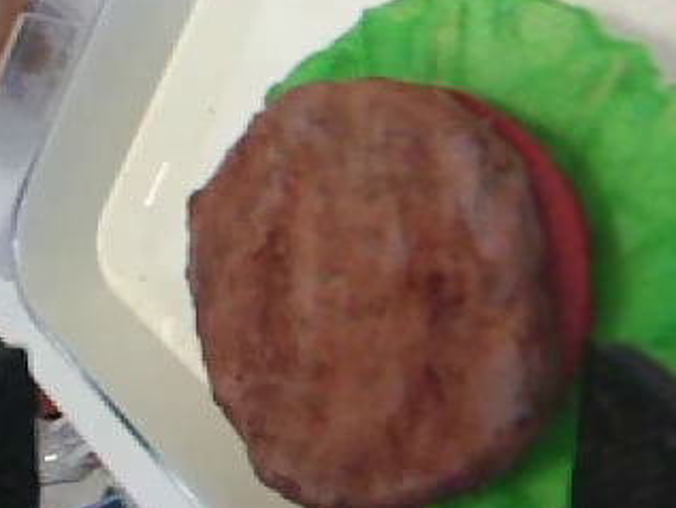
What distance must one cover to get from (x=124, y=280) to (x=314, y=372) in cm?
13.9

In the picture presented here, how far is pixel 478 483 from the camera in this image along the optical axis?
0.182 m

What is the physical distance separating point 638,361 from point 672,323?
80mm

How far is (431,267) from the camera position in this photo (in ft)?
0.586

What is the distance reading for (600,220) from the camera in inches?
7.82

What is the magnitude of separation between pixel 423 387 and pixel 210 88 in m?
0.143

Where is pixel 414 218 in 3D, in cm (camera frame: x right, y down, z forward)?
(1.3, -0.6, 18.0)

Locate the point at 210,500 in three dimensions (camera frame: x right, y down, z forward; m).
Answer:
(-0.033, 0.063, 0.268)

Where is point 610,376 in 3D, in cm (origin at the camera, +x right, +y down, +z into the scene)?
(2.8, 1.3, 11.0)

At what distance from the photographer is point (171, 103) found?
0.995ft

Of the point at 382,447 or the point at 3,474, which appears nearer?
the point at 3,474

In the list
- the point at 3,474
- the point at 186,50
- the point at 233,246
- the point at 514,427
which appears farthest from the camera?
the point at 186,50

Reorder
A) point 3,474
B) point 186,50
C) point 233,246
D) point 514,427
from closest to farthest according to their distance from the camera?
point 3,474
point 514,427
point 233,246
point 186,50

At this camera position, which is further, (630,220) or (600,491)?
(630,220)

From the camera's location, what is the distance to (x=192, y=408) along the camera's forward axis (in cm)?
29.0

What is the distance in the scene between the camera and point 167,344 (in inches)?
11.92

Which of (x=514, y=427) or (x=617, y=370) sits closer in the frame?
(x=617, y=370)

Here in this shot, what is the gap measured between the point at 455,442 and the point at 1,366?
3.54 inches

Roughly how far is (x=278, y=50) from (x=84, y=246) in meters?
0.091

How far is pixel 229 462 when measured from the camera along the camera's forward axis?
0.915ft

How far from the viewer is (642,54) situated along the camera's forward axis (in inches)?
7.54

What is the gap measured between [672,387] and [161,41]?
22.4cm

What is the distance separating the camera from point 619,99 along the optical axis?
19.5 cm
